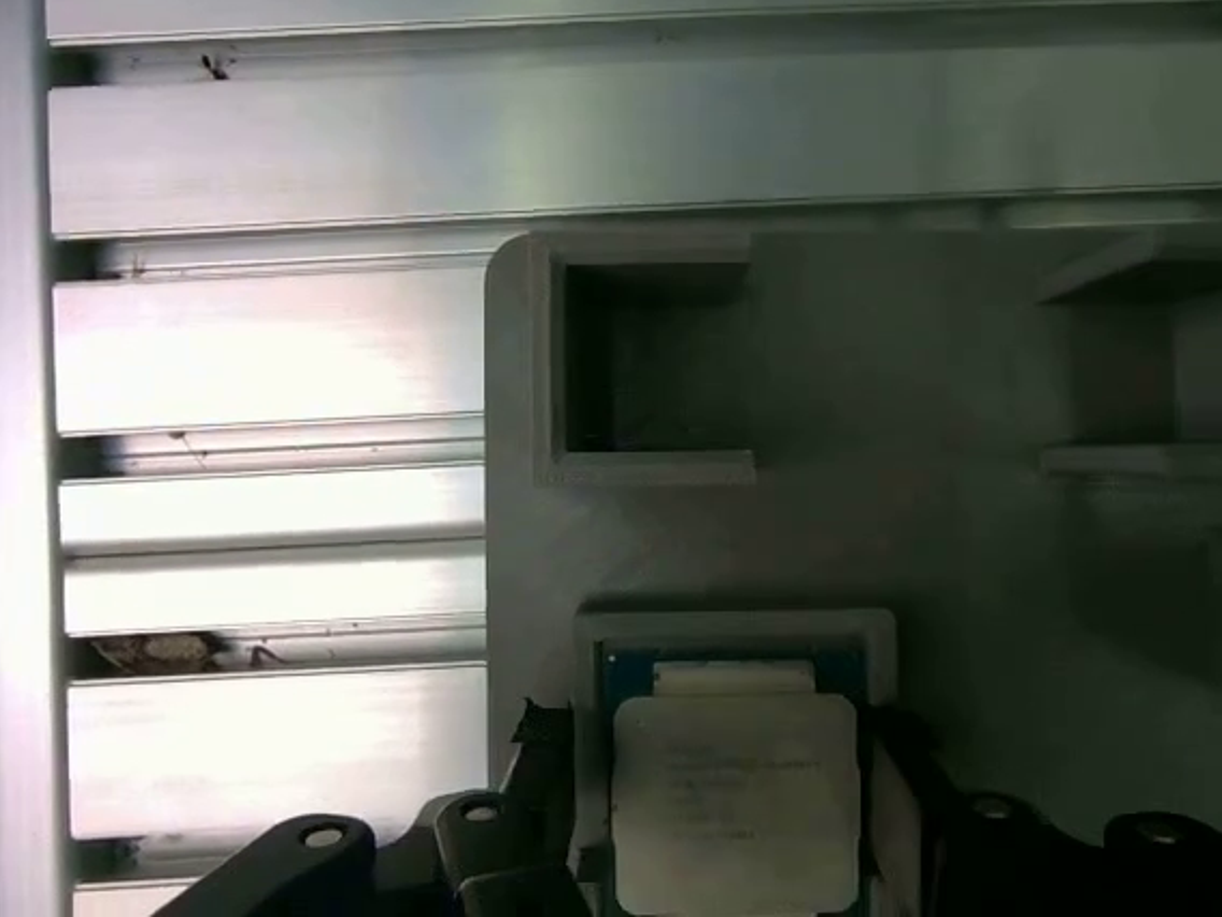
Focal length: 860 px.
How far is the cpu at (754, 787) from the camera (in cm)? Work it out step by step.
True span ≈ 4.3 cm
Edge pixels: (612, 787), (861, 787)
Apparent span = 861 - 612 = 249 px
Distance = focal length · true span / apparent span = 860 · 4.3 / 249 = 14.9 cm
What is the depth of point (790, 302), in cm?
16.6
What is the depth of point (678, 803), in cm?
14.7
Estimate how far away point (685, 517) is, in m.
0.163
